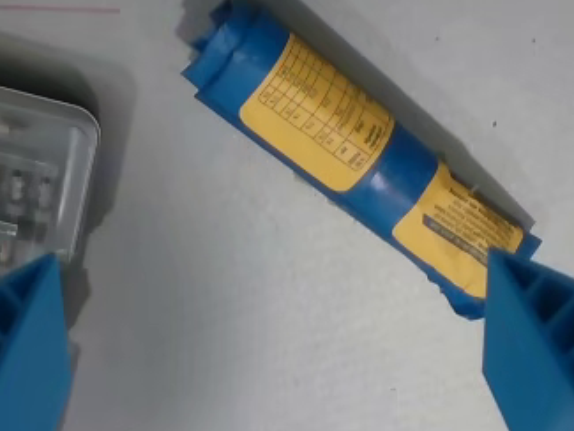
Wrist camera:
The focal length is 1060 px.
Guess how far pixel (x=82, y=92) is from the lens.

Approximately 39.1 cm.

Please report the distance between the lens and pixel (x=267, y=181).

I'd say 40.4 cm.

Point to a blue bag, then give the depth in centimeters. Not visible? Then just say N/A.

(x=350, y=152), 37.1 cm

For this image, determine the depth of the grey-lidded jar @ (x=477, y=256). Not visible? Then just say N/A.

N/A

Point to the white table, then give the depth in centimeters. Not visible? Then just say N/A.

(x=295, y=378), 43.4 cm

